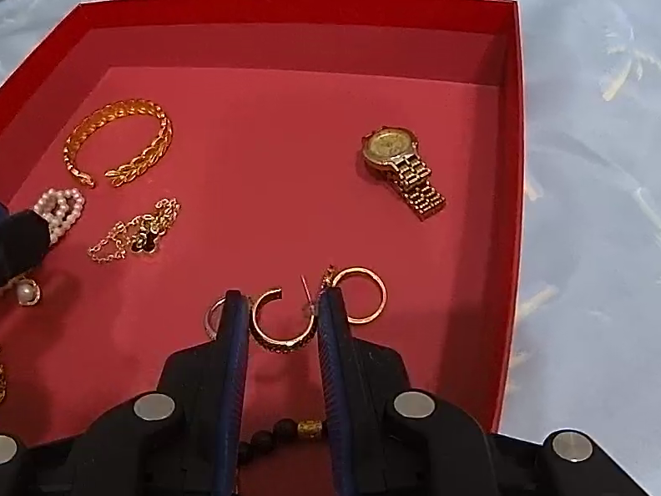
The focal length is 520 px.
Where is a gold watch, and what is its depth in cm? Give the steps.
Location: (391, 156)
Edges: (379, 128), (425, 219)
Size in the image = √((425 - 379)² + (219 - 128)²) = 102 px
Actual size ≈ 4.2 cm
Depth = focal length × actual size / size in the image = 520 × 4.2 / 102 = 21.4 cm
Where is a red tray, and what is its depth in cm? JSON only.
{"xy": [270, 88], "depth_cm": 26.2}
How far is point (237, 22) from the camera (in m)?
0.256
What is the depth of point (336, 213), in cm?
20.6
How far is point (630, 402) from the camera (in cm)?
13.4
